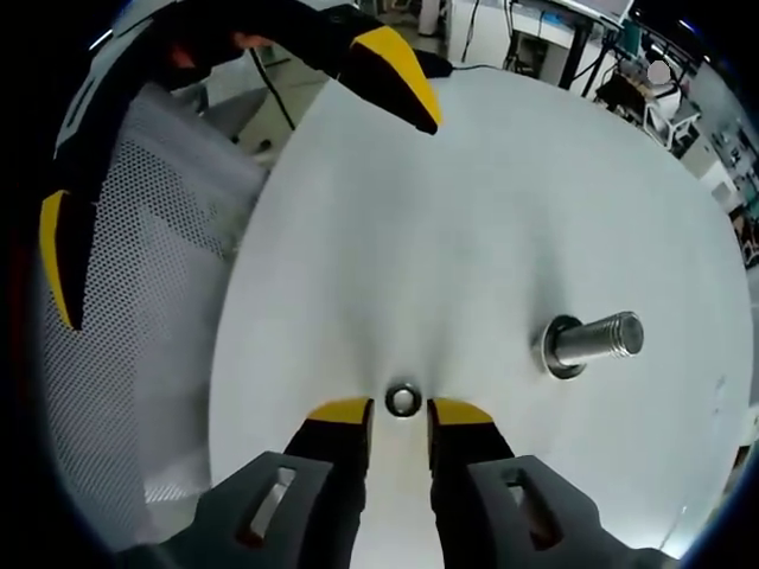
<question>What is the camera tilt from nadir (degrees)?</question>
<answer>20</answer>
